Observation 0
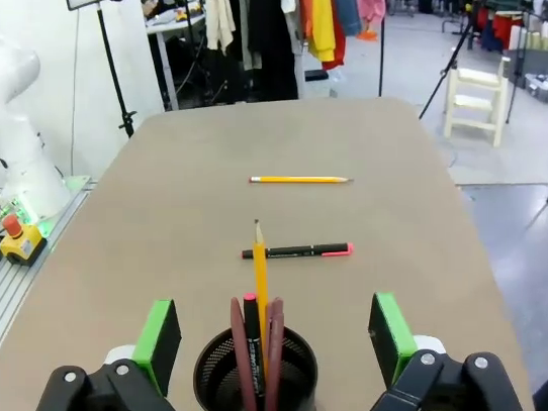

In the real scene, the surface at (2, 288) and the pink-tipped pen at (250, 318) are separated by 0.66 m, point to point.
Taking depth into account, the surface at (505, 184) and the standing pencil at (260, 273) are 2.25 m apart.
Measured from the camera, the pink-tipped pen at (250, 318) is 0.25 m away.
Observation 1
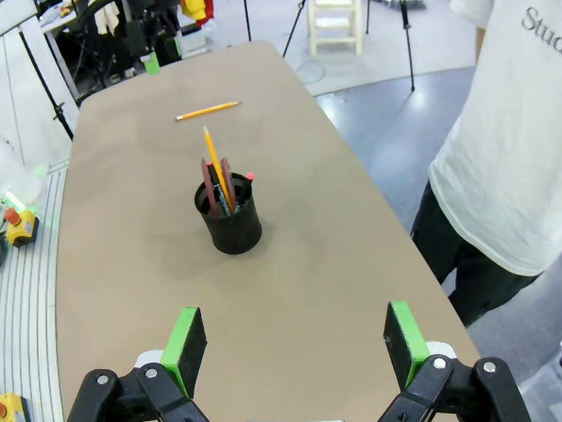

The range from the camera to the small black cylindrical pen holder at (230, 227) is 0.47 m.
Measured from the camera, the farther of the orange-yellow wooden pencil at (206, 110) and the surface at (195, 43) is the surface at (195, 43).
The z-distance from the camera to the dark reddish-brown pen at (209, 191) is 0.48 m.
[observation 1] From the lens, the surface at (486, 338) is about 1.23 m away.
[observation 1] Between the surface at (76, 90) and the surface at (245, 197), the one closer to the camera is the surface at (245, 197).
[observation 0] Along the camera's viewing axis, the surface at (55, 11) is 1.21 m out.
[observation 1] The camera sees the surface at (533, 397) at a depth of 0.97 m.
